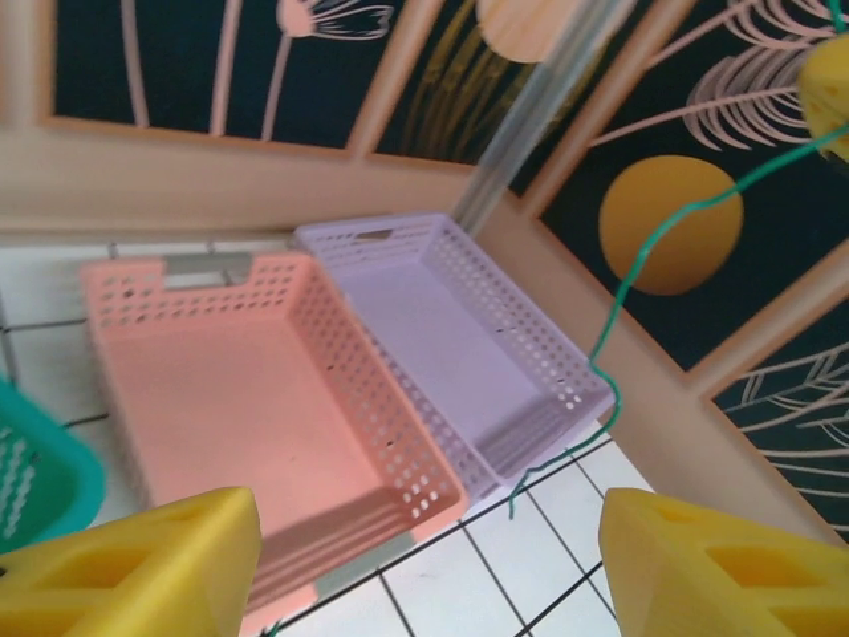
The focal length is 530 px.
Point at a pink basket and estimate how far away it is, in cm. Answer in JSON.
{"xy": [255, 384], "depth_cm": 48.8}
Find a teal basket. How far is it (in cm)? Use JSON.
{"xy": [51, 477], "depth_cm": 28.4}
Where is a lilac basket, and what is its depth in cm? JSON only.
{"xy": [502, 388], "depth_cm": 65.1}
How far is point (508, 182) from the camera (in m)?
0.830
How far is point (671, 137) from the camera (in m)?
0.652
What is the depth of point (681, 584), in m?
0.066
